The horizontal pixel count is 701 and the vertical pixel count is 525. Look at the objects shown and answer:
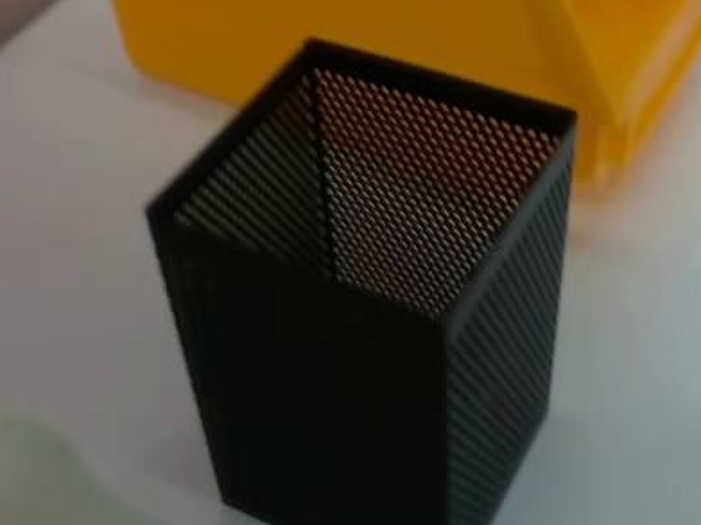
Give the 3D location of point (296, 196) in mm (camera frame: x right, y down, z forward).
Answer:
(-14, -17, 287)

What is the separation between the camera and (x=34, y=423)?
0.26m

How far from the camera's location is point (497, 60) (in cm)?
33.9

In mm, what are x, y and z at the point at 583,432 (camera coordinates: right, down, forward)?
(67, 49, 315)

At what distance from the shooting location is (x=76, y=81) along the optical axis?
452 millimetres

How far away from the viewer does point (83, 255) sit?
38.0cm

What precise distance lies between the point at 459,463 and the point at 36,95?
0.28 metres

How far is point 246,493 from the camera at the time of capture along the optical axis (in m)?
0.29

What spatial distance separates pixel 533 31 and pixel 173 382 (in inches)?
6.00

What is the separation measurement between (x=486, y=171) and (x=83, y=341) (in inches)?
6.03

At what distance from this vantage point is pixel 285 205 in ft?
0.93

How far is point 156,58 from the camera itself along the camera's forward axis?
1.422 ft

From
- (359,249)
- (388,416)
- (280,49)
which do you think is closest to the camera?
(388,416)

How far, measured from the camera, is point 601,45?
0.44m

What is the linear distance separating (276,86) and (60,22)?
0.26m

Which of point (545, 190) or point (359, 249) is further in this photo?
point (359, 249)

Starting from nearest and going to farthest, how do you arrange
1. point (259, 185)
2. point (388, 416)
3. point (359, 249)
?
point (388, 416)
point (259, 185)
point (359, 249)

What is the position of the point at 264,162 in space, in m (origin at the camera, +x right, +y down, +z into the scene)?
(-0.021, -0.025, 0.267)

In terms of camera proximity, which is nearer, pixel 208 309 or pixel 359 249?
pixel 208 309

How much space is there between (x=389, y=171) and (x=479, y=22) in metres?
0.07

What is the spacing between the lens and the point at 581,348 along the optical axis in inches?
13.28

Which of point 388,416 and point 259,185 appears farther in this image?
point 259,185
